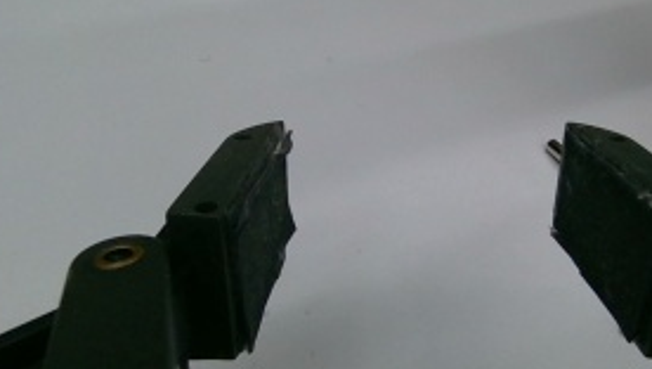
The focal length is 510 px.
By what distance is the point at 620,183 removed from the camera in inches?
3.11

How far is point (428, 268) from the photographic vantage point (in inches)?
6.96

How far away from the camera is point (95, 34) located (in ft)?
0.829

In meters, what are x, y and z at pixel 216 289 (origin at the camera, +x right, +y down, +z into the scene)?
(-0.016, 0.015, 0.078)

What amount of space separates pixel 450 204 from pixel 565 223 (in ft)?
0.317

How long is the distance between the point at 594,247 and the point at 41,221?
174mm

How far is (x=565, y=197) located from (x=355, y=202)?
10.3 cm

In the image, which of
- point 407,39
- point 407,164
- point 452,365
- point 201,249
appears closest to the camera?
point 201,249

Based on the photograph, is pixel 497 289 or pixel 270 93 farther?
pixel 270 93

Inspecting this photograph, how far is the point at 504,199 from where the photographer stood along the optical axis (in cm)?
19.6

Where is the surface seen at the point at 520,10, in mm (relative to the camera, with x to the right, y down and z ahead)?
(114, -102, 284)

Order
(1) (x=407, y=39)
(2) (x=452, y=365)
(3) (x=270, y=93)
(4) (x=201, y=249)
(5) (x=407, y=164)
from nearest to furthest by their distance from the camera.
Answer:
(4) (x=201, y=249)
(2) (x=452, y=365)
(5) (x=407, y=164)
(3) (x=270, y=93)
(1) (x=407, y=39)

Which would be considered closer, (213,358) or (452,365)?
(213,358)

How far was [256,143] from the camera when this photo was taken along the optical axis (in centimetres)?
9.7

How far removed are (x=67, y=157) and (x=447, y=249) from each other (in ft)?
0.478

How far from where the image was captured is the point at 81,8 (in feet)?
0.868

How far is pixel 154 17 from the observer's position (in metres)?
0.263

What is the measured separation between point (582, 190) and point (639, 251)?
0.018m

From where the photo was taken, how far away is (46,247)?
180 millimetres

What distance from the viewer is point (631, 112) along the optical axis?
0.231m

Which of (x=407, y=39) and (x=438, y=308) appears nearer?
(x=438, y=308)

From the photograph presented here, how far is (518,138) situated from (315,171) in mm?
91

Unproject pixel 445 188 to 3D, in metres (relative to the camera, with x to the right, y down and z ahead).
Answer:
(0.048, 0.001, 0.200)
